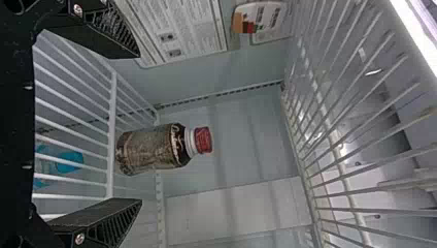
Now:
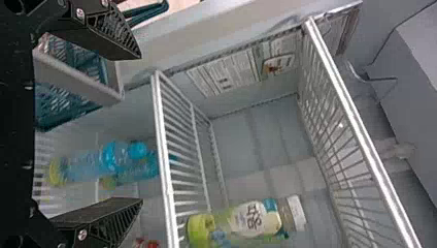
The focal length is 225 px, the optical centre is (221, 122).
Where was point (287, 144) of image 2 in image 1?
[260, 153]
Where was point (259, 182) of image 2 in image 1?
[215, 207]
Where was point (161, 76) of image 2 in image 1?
out of view
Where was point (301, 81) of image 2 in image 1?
[291, 57]
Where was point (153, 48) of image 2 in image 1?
out of view
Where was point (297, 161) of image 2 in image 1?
[273, 180]
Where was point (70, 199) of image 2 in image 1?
out of view
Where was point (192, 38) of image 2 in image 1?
out of view
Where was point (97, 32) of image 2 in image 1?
on the gripper
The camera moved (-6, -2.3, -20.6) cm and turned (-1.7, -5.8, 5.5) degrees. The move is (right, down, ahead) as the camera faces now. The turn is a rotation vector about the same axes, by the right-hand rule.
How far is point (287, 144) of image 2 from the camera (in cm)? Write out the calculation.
Same point in image 1: (260, 153)
Lens distortion: small
Corrected for the turn = (260, 153) rotated by (1.7, 5.8, -5.5) degrees = (286, 142)
Disparity in y = 142 - 144 = -2 px, too small to triangulate
Estimated depth ~ 64.3 cm
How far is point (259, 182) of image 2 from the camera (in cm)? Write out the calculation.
Same point in image 1: (215, 207)
Lens distortion: small
Corrected for the turn = (215, 207) rotated by (1.7, 5.8, -5.5) degrees = (246, 199)
Disparity in y = 199 - 182 = 17 px
Pixels from centre = 199 - 122 = 77 px
Depth = (focal length * move down - pixels from centre * move ahead) / disparity = (225 * (-2.3) - 77 * (-20.6)) / 17 = (-517.5 - (-1586.2)) / 17 = 1068.7 / 17 = 62.9 cm
